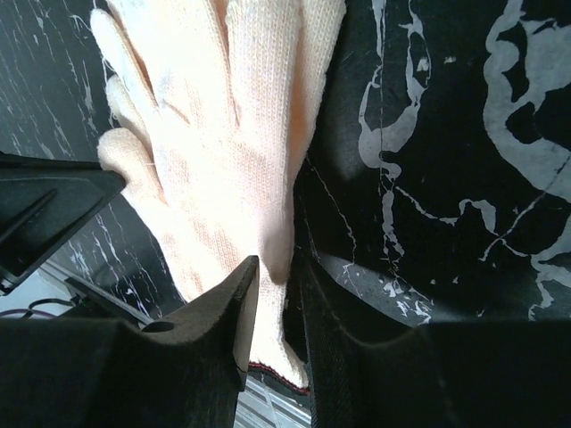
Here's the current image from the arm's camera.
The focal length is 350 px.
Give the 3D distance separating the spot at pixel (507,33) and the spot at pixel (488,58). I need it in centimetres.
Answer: 0.6 cm
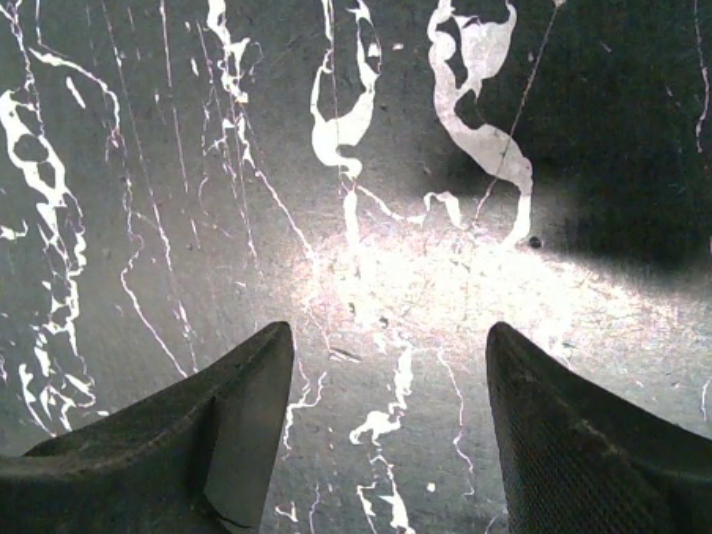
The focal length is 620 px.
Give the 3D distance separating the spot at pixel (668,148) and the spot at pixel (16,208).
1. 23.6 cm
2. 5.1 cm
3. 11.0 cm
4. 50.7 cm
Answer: 1
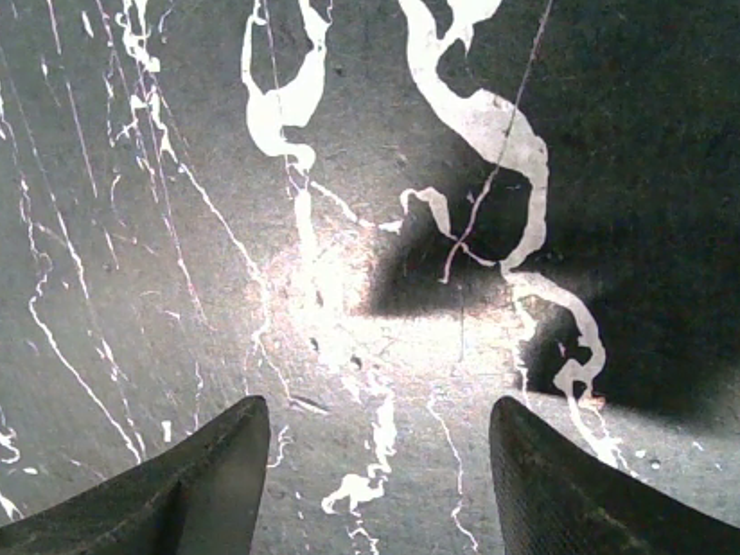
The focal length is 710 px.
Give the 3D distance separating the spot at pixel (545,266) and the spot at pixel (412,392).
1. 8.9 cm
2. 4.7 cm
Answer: 2
